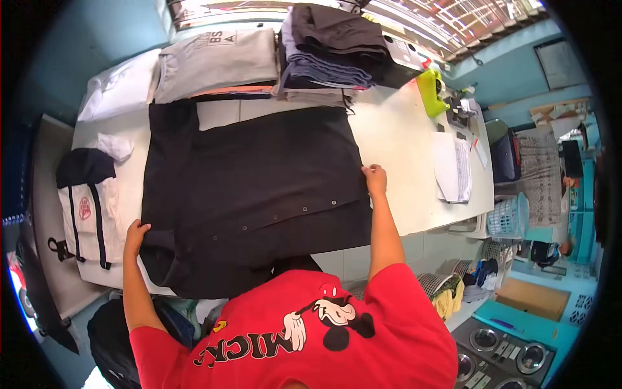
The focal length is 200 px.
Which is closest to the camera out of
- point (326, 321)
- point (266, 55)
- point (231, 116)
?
point (326, 321)

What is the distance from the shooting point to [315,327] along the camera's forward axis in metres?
0.228

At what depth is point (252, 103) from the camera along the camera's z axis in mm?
520

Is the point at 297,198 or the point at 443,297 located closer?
the point at 297,198

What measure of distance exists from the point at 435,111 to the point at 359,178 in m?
0.471

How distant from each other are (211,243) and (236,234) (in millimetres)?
74

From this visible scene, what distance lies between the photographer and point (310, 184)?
553 millimetres

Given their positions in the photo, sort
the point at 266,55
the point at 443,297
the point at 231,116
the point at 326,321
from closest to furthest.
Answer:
the point at 326,321
the point at 266,55
the point at 231,116
the point at 443,297

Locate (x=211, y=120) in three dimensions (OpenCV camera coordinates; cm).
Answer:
(-26.3, -21.3, 48.4)

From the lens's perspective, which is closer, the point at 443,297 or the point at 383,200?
the point at 383,200

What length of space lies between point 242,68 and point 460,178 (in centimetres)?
94.6

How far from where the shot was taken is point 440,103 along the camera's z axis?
611mm

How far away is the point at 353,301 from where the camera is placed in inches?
10.32

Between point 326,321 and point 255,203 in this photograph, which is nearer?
point 326,321

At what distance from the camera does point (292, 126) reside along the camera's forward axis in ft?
1.774

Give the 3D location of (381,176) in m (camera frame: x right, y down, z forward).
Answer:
(0.211, -0.054, 0.524)

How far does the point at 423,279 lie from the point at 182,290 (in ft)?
5.570

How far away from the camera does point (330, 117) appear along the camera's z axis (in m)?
0.568

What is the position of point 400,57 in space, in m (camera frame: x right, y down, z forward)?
(0.300, -0.439, 0.461)

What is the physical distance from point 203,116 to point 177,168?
16.5 centimetres

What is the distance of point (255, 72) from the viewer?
405mm

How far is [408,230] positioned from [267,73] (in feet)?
2.193

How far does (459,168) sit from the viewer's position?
2.297ft
